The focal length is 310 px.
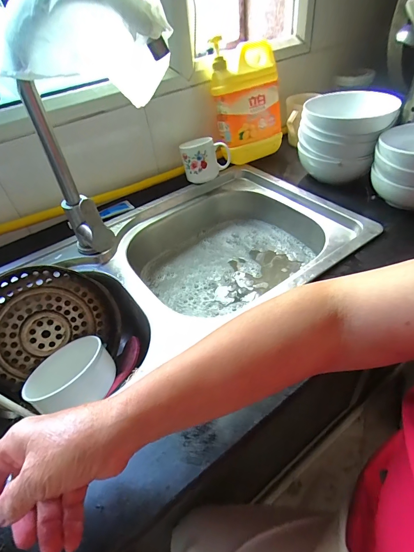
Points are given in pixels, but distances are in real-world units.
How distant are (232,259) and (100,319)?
0.275 meters

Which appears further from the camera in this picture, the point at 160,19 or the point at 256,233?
the point at 256,233

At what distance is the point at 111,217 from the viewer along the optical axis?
610 millimetres

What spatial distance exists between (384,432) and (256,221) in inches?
29.82

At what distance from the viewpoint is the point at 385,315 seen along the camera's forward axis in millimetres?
227

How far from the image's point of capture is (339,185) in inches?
25.09

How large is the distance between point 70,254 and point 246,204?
382mm

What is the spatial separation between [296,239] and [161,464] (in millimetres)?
487

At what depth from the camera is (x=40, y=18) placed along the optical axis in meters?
0.320

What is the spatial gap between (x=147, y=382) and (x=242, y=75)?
64.8 centimetres

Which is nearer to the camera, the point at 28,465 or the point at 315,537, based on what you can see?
the point at 28,465

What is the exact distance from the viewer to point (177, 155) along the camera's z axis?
26.65 inches

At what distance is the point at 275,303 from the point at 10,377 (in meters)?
0.454

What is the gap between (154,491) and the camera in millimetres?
288

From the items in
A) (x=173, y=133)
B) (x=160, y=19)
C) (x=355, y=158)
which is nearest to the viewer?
(x=160, y=19)

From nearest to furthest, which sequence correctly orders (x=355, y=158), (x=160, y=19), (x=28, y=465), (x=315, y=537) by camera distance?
(x=28, y=465), (x=160, y=19), (x=315, y=537), (x=355, y=158)

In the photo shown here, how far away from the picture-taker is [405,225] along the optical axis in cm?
53.1

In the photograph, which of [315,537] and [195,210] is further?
[195,210]

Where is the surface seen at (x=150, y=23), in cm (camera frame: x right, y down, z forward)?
(-6.2, -27.5, 34.1)

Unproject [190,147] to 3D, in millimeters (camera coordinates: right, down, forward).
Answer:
(-34, -265, 644)

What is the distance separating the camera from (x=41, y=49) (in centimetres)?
34.2

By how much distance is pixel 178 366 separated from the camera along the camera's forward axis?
240 millimetres

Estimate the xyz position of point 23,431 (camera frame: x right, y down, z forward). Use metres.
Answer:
(-0.133, 0.112, 0.225)
